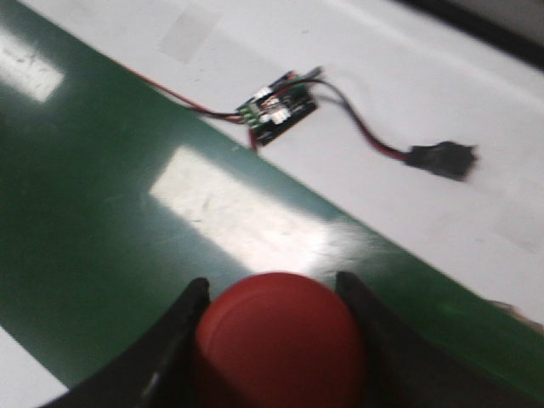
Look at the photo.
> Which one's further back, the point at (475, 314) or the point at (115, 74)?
point at (115, 74)
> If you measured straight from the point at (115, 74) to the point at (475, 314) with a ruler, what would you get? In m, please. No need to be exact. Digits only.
0.23
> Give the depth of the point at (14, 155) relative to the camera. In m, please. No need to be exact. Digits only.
0.24
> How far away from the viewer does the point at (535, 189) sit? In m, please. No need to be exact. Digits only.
0.26
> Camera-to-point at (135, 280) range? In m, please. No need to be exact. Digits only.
0.22
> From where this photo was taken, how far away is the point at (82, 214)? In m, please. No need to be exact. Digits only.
0.23
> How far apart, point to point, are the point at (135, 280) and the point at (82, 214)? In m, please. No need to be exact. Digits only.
0.05
